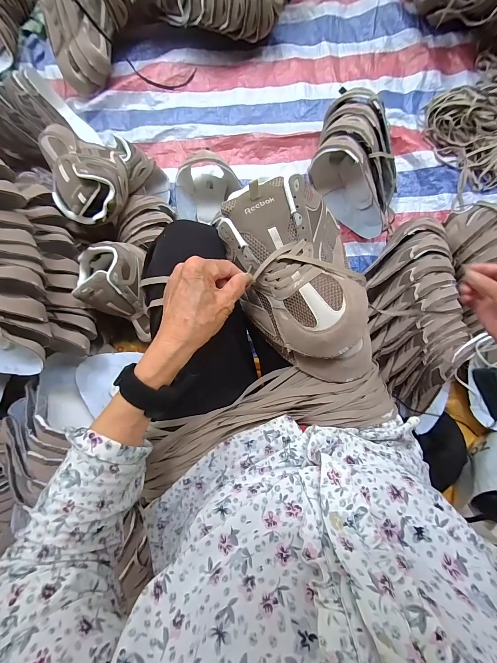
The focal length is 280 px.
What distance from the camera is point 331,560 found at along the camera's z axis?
19.2 centimetres

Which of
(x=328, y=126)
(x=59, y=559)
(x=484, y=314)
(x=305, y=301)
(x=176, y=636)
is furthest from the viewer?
(x=328, y=126)

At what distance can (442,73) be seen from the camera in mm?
809

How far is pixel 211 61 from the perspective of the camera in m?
0.859

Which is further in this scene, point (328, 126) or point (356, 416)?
point (328, 126)

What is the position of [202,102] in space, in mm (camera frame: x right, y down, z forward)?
(-142, -710, 869)

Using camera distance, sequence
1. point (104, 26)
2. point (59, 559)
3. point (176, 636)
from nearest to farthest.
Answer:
point (176, 636) → point (59, 559) → point (104, 26)

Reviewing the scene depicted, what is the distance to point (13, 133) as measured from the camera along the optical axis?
0.775 meters

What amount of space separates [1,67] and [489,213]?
1485mm

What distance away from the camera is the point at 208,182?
80.1 cm

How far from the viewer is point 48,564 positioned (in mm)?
219

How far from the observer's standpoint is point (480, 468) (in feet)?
2.231

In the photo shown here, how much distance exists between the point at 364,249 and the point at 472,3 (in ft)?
2.138

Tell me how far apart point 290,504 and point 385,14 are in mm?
1259

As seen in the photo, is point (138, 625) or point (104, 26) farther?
point (104, 26)

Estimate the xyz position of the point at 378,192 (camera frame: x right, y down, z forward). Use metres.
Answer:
(0.318, -0.340, 0.685)

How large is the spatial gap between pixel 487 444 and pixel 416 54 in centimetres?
109.5

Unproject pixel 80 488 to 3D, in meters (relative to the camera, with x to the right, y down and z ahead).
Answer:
(-0.142, 0.133, 0.237)

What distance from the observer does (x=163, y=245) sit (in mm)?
362

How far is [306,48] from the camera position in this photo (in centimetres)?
84.1

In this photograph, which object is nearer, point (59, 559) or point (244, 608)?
point (244, 608)

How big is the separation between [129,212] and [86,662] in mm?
759

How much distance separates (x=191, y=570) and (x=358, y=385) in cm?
25.7
